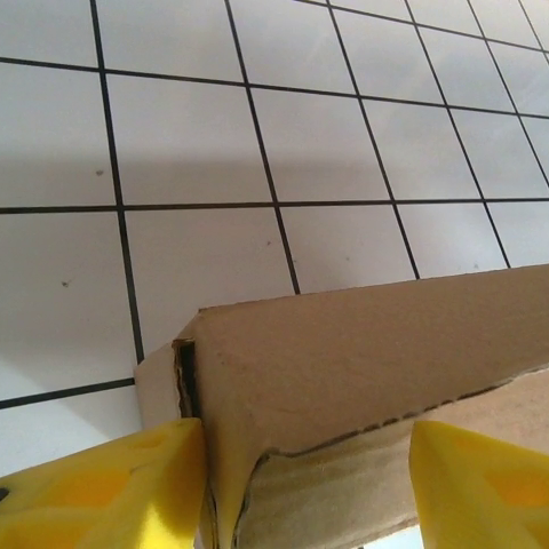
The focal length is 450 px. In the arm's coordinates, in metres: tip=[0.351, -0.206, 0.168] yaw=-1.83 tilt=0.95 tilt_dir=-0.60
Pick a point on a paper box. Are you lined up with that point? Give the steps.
Paper box: pixel (415, 343)
Going straight down, the gripper lands at: (305, 441)
Error right in the picture ≈ 0.024 m
Error up in the picture ≈ 0.021 m
Picture right, in the arm's axes = (cos(yaw), sin(yaw)) = (cos(-1.83), sin(-1.83)) = (-0.256, -0.967)
Picture up, in the arm's axes = (-sin(yaw), cos(yaw)) = (0.967, -0.256)
Move = error right × picture right + error up × picture up = 0.024 × (-0.256, -0.967) + 0.021 × (0.967, -0.256) = (0.014, -0.029) m
Target = tip + move = (0.351, -0.206) + (0.014, -0.029) = (0.365, -0.235) m
Distance to move = √(0.014² + (-0.029)²) = 0.032 m
Lined up (within 0.02 m)? 0.032 ≥ 0.02, so no
